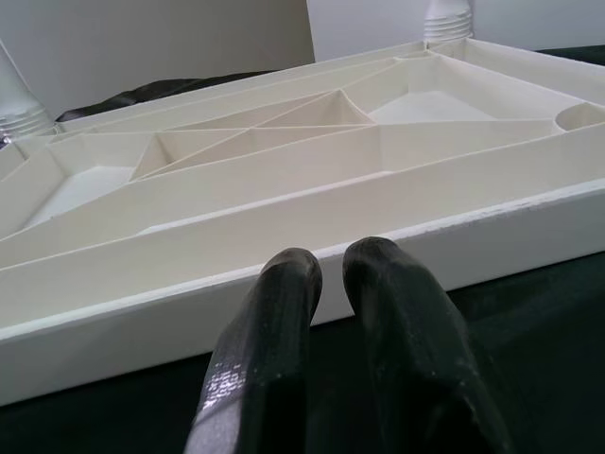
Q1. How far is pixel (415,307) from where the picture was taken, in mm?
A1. 66

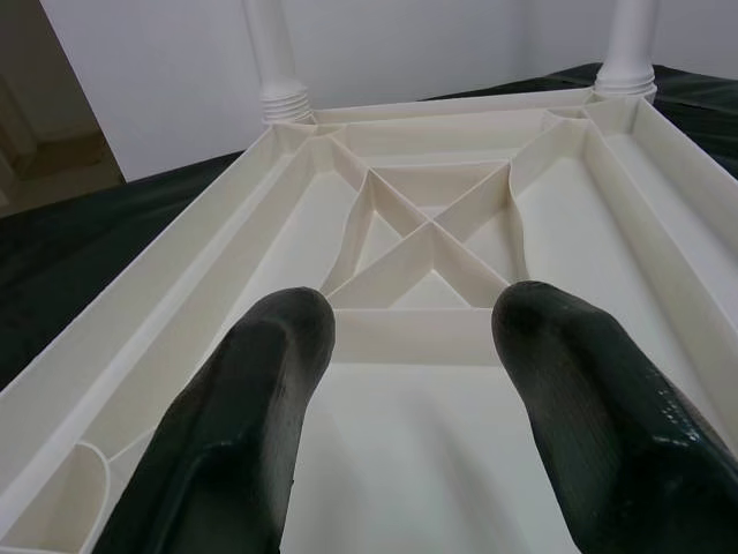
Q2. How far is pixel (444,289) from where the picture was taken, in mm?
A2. 242

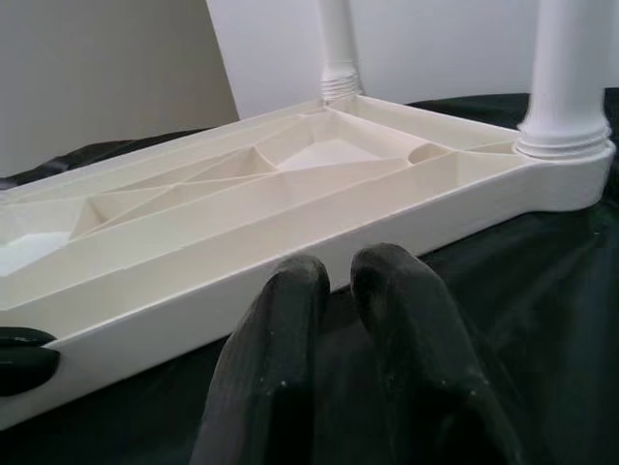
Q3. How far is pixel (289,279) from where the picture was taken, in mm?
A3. 78

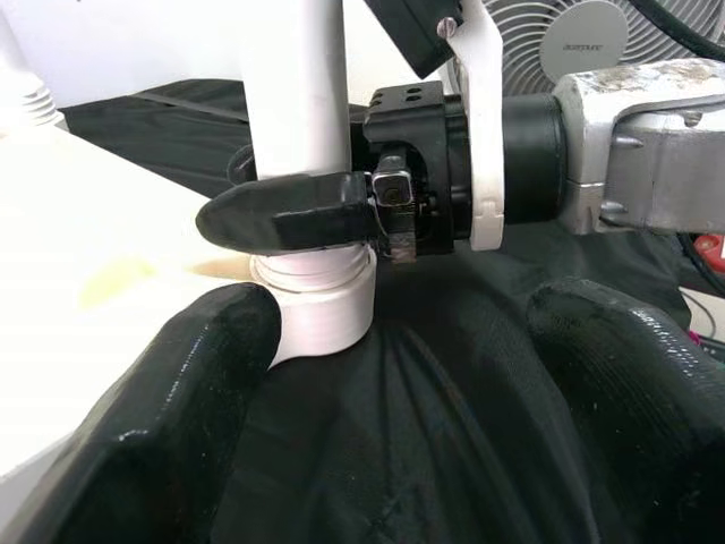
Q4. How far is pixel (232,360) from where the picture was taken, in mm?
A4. 76

